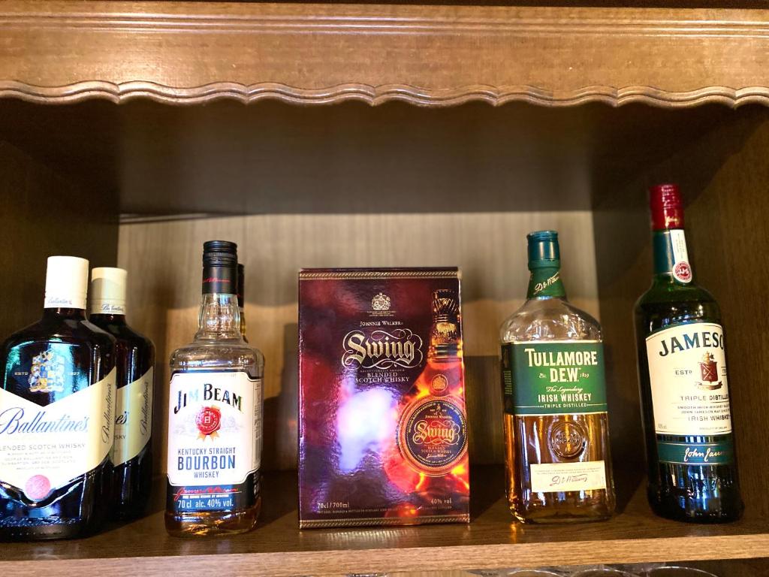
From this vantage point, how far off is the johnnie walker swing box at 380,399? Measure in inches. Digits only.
27.0
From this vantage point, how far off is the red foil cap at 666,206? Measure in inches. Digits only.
28.2
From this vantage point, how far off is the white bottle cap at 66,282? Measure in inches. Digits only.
26.6
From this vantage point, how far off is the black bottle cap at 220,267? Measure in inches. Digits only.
27.3
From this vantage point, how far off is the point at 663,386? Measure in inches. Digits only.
26.9
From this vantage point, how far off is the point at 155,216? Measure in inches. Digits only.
37.9
